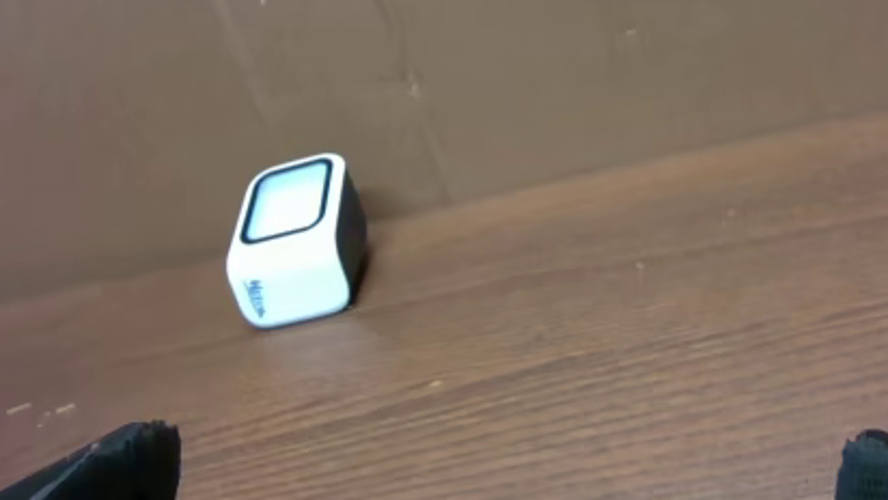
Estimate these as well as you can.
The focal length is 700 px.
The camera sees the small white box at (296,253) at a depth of 52.2 centimetres.
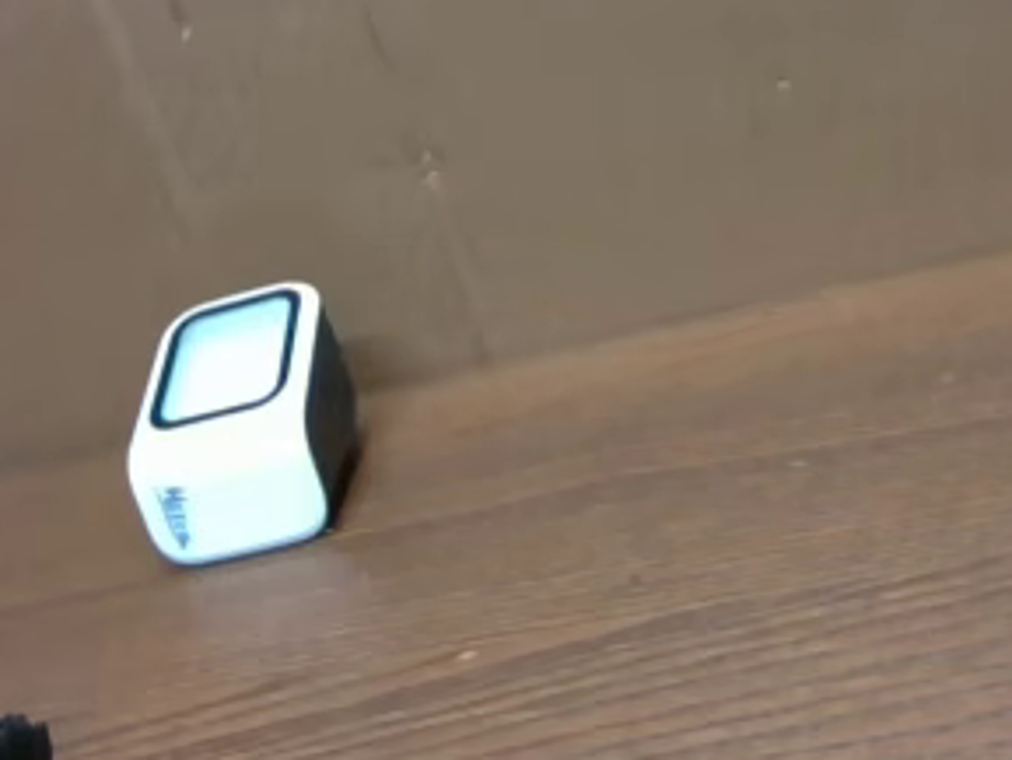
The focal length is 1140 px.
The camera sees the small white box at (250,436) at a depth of 52.3 centimetres.
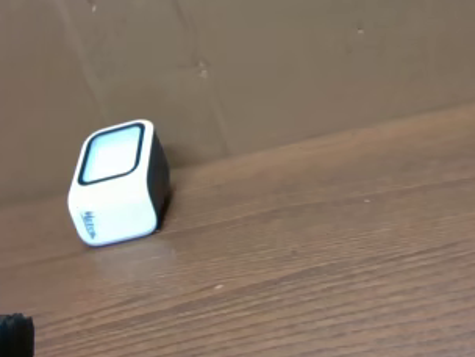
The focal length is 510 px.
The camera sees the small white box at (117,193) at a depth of 52.2 centimetres.
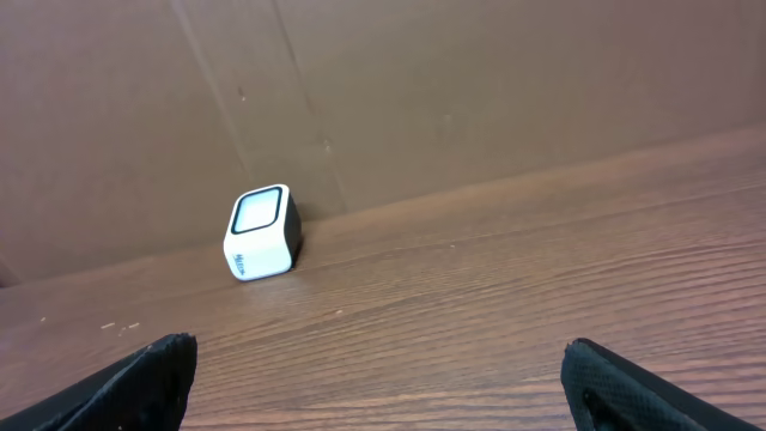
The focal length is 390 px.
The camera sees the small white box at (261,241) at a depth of 52.2 centimetres.
